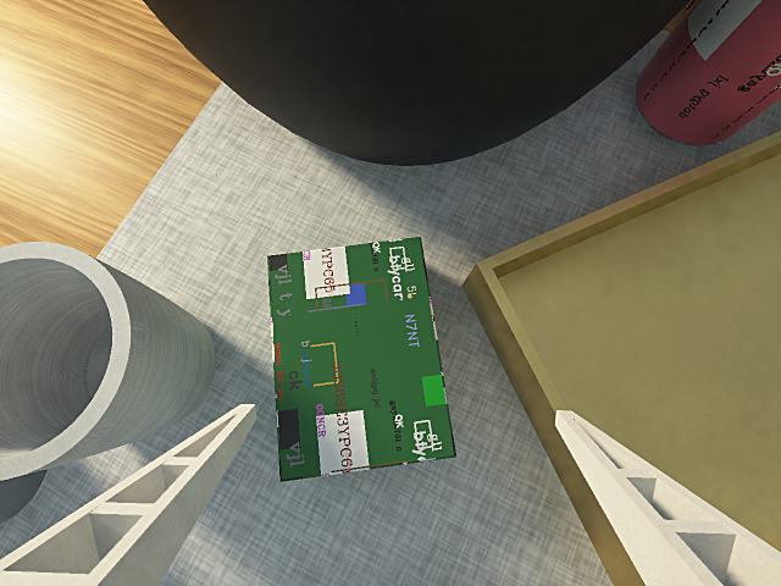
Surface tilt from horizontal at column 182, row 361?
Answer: ~85 deg
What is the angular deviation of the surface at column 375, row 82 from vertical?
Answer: ~8 deg
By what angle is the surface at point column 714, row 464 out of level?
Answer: ~0 deg
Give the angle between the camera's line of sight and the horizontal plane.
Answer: ~76 deg
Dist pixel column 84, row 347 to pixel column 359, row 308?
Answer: ~11.3 cm
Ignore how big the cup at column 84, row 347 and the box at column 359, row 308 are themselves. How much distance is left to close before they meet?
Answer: ~2.9 cm
